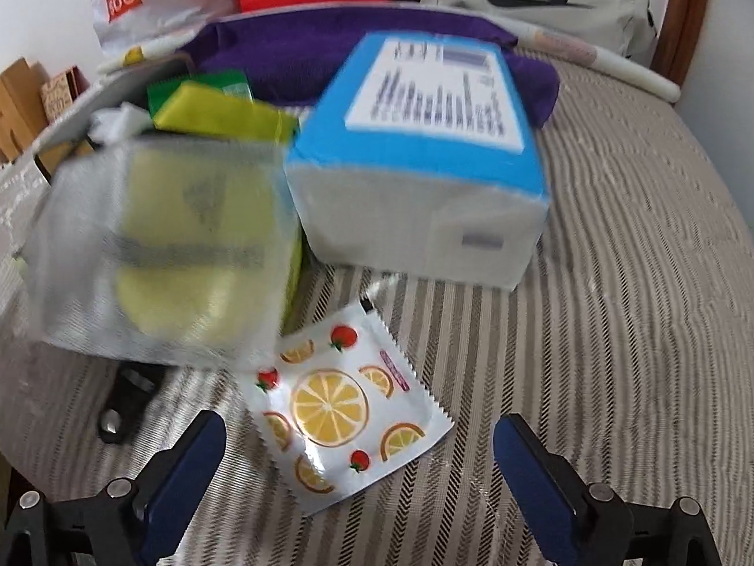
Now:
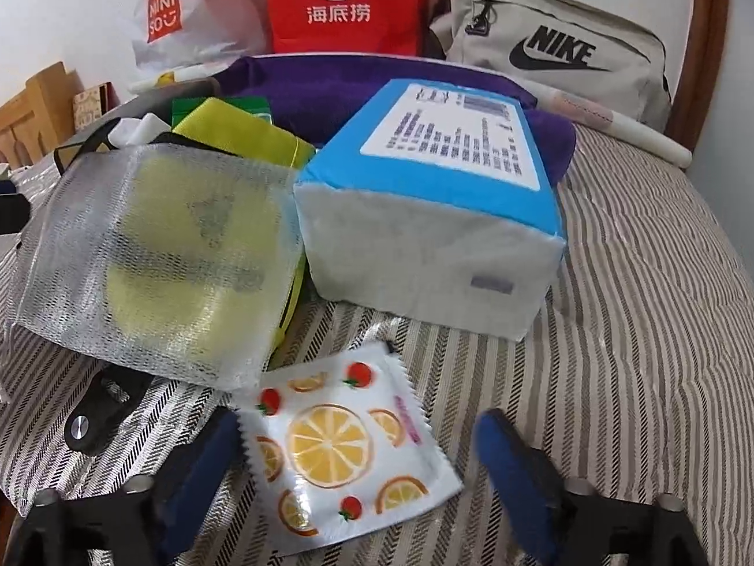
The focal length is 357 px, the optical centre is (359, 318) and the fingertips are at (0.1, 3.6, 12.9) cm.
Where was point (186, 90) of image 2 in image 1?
[159, 71]
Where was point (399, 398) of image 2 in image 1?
[385, 352]
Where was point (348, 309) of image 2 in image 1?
[348, 271]
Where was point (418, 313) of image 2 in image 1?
[414, 270]
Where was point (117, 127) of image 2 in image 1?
[95, 122]
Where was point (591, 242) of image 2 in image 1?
[579, 184]
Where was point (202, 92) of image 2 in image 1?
[175, 71]
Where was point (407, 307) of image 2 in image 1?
[403, 265]
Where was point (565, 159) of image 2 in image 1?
[549, 101]
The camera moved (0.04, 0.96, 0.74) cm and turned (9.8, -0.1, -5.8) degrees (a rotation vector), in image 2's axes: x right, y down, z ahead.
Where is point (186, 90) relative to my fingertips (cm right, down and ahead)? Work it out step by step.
In image 1: (159, 71)
Lens distortion: too large to triangulate
Depth ≈ 19.8 cm
Right of the camera ≈ -12.6 cm
Down from the camera ≈ -16.5 cm
From the fingertips = (right, down, depth) - fingertips = (-12.6, -16.5, 19.8) - (0.1, 3.6, 12.9) = (-12.7, -20.1, 6.9) cm
If I closed now, would that point be between the fingertips? no
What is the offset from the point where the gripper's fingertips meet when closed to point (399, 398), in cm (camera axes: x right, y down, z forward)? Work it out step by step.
In image 1: (385, 352)
Lens distortion: too large to triangulate
Depth ≈ 12.3 cm
Right of the camera = (x - centre x) × depth / focal length = (399 - 359) × 12.3 / 357 = 1.4 cm
Down from the camera = (y - centre y) × depth / focal length = (398 - 318) × 12.3 / 357 = 2.8 cm
From the fingertips = (right, down, depth) - fingertips = (1.4, 2.8, 12.3) - (0.1, 3.6, 12.9) = (1.3, -0.8, -0.6) cm
If I closed now, would that point be between the fingertips? yes
